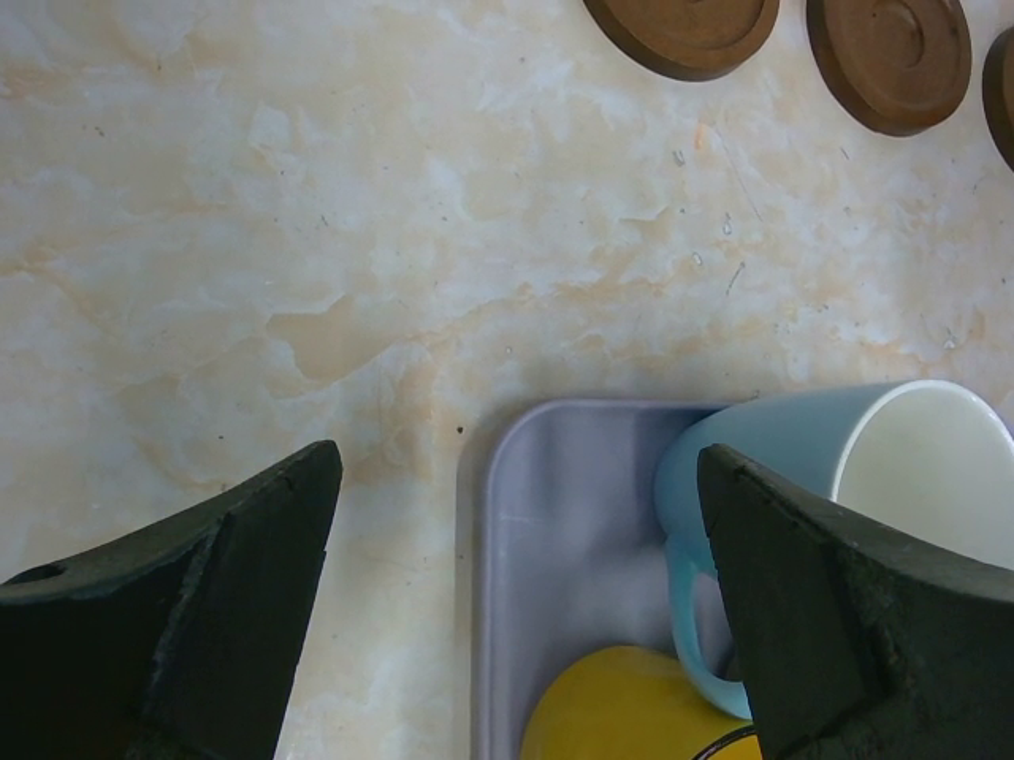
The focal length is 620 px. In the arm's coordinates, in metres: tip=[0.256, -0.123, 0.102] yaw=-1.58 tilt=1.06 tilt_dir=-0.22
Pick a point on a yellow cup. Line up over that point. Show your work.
Yellow cup: pixel (625, 703)
Where the gripper would land: (441, 467)
Gap right in the image: about 0.052 m
Gap up in the image: about -0.076 m
Image right, in the arm's axes = (cos(yaw), sin(yaw)) = (cos(-1.58), sin(-1.58)) = (-0.009, -1.000)
Image up, in the arm's axes = (-sin(yaw), cos(yaw)) = (1.000, -0.009)
Move = gap right * image right + gap up * image up = 0.052 * (-0.009, -1.000) + (-0.076) * (1.000, -0.009) = (-0.076, -0.051) m
Target = tip + move = (0.256, -0.123) + (-0.076, -0.051) = (0.180, -0.174) m
Length of the move = sqrt((-0.076)^2 + (-0.051)^2) = 0.092 m
Lined up already (within 0.02 m)? 0.092 >= 0.02, so no
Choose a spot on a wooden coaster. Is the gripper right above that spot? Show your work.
Wooden coaster: pixel (892, 56)
Where the gripper would land: (441, 467)
Gap right in the image: about 0.237 m
Gap up in the image: about 0.217 m
Image right, in the arm's axes = (cos(yaw), sin(yaw)) = (cos(-1.58), sin(-1.58)) = (-0.009, -1.000)
Image up, in the arm's axes = (-sin(yaw), cos(yaw)) = (1.000, -0.009)
Move = gap right * image right + gap up * image up = 0.237 * (-0.009, -1.000) + 0.217 * (1.000, -0.009) = (0.215, -0.239) m
Target = tip + move = (0.256, -0.123) + (0.215, -0.239) = (0.471, -0.362) m
Length of the move = sqrt(0.215^2 + (-0.239)^2) = 0.321 m
Lined up (within 0.02 m)? 0.321 >= 0.02, so no
